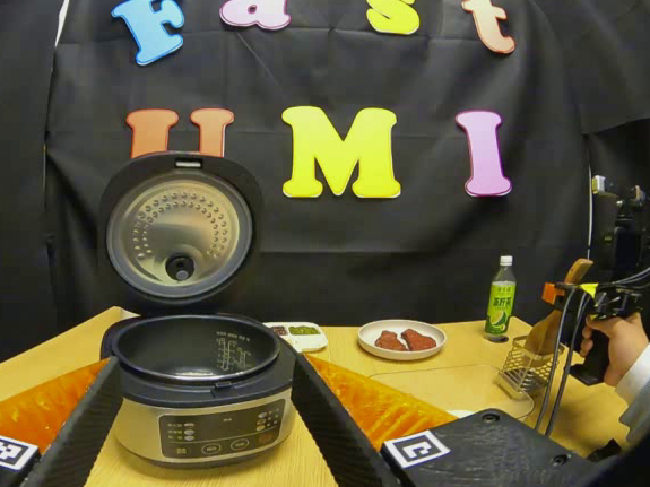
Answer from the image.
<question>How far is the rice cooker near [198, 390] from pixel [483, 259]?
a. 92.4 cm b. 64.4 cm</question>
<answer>a</answer>
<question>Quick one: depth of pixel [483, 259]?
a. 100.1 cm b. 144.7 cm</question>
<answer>a</answer>
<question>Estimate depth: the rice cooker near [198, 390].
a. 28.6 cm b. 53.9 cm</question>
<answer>a</answer>
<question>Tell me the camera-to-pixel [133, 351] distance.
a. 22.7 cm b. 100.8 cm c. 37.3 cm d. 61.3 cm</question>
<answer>c</answer>
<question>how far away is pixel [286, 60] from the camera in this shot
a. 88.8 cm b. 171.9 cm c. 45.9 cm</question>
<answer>a</answer>
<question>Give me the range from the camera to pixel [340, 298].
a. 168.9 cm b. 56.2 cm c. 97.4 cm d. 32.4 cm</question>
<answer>c</answer>
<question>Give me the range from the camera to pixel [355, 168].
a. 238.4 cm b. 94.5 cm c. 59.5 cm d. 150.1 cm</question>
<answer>b</answer>
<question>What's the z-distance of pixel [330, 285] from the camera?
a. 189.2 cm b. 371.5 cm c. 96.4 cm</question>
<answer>c</answer>
